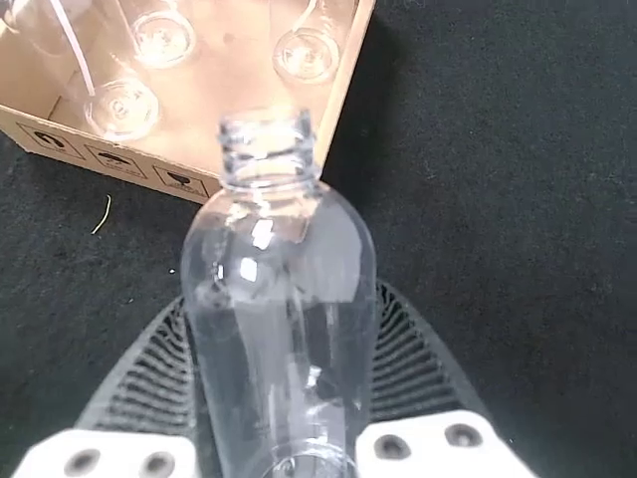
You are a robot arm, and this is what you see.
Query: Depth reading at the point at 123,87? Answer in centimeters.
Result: 24.7
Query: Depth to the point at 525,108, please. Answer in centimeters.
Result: 26.4
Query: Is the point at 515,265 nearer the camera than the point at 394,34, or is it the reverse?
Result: point at 515,265
